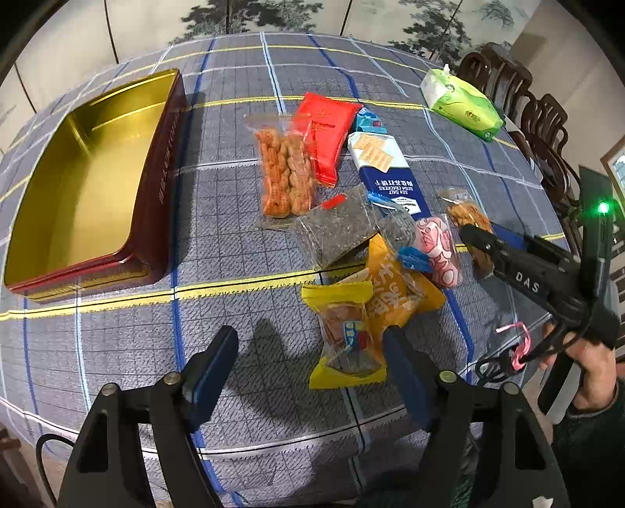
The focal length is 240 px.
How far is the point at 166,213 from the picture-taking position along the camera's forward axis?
15.7cm

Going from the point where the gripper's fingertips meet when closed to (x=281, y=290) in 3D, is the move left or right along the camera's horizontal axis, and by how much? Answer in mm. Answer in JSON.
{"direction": "left", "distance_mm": 20}

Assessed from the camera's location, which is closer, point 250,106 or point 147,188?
point 147,188

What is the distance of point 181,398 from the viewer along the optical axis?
0.06m

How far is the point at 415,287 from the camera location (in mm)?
137

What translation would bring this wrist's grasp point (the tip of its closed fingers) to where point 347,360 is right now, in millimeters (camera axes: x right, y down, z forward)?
(18, 13, -16)

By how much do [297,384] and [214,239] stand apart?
0.373 feet

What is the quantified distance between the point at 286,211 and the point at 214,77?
10.39 inches

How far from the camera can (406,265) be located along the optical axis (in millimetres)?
136

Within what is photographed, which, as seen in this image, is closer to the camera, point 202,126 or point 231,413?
point 231,413

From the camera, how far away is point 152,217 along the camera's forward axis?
5.14 inches

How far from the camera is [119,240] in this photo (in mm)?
149

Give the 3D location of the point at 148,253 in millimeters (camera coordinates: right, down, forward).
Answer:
(-100, -8, 122)

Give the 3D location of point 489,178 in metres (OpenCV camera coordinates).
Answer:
(0.252, -0.124, 0.256)

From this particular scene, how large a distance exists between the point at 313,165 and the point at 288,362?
145 mm

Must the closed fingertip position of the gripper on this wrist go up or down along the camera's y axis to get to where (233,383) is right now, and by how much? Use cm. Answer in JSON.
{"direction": "down", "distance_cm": 3.8}

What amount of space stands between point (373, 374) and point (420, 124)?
31.3 cm

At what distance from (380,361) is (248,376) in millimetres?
80

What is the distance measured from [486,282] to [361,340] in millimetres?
169

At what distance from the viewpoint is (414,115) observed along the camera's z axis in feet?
0.88

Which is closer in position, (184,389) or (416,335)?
(184,389)

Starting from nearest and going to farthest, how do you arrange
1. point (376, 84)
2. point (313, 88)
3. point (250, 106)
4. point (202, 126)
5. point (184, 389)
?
1. point (184, 389)
2. point (202, 126)
3. point (250, 106)
4. point (313, 88)
5. point (376, 84)

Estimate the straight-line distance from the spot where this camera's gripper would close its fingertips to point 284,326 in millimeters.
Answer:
27

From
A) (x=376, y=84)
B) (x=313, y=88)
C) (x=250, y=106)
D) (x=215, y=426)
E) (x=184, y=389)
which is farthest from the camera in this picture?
(x=376, y=84)

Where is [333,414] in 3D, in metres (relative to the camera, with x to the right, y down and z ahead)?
(0.014, 0.095, 0.132)

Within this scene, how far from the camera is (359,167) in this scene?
0.640 feet

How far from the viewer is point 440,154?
0.793ft
